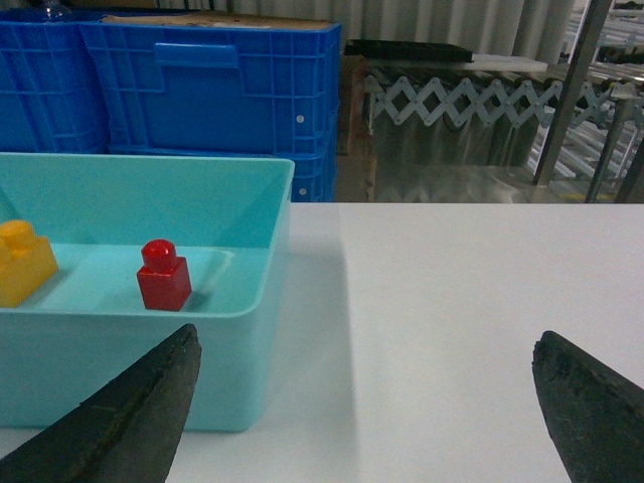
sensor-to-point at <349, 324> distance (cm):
34
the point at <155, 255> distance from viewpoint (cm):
31
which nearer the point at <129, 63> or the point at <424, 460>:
point at <424, 460>
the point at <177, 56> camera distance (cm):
49
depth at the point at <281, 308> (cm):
35
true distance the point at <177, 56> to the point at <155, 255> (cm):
31
